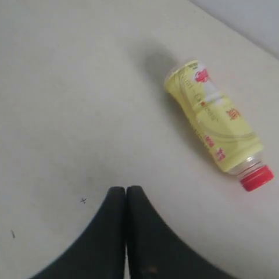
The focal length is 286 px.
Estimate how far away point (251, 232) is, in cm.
39.6
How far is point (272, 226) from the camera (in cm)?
39.8
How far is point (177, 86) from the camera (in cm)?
42.9
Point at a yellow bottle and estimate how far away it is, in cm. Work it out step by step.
Location: (215, 125)
Edge pixels: (180, 66), (261, 186)
Size in the image = √((261 - 180)² + (186 - 66)²) = 145 px
True size ≈ 19.7 cm
Distance from the camera = focal length × true size / size in the image = 286 × 19.7 / 145 = 38.9 cm
